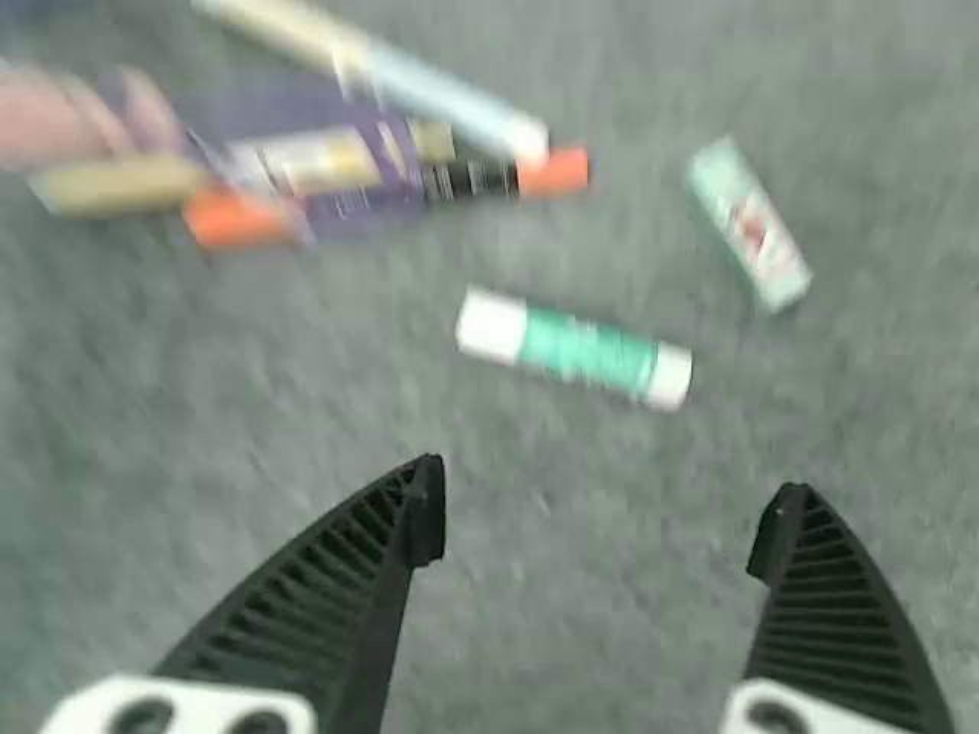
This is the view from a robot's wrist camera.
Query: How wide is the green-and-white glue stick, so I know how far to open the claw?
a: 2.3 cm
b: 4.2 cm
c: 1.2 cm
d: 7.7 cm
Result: a
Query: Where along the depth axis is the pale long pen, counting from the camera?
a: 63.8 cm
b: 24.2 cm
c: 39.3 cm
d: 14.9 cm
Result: b
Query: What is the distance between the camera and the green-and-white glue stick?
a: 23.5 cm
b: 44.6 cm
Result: a
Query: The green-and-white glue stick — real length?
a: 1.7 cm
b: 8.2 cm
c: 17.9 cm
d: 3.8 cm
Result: b
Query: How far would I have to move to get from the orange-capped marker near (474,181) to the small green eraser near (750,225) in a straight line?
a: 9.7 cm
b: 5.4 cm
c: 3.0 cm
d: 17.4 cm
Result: a
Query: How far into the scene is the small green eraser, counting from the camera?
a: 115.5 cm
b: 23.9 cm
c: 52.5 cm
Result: b
